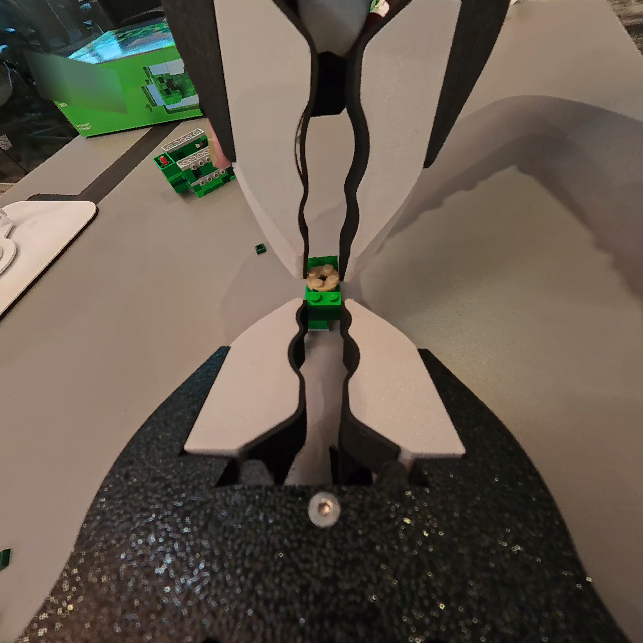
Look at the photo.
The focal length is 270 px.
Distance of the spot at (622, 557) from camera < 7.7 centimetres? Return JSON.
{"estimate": false}

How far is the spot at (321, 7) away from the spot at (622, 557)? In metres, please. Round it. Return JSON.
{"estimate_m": 0.23}

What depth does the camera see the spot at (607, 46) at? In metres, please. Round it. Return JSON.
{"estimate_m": 0.31}

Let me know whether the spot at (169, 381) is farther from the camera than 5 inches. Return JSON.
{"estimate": true}

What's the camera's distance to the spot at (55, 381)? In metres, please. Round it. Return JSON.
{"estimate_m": 0.20}

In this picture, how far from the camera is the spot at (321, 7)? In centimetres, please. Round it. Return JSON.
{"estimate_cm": 8}

